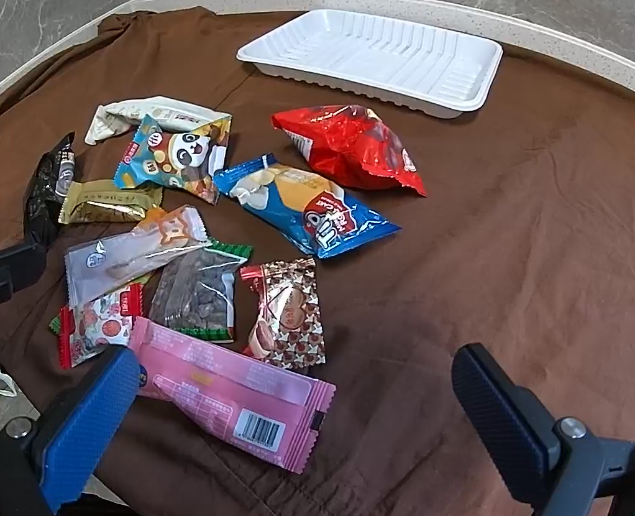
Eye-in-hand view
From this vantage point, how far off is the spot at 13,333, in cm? 19.6 centimeters
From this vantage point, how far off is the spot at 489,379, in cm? 8.5 centimeters
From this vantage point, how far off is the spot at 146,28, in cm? 53.6 centimeters
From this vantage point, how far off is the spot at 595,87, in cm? 37.4 centimeters
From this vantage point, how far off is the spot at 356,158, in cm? 25.4 centimeters
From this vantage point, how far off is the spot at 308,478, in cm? 16.1 centimeters
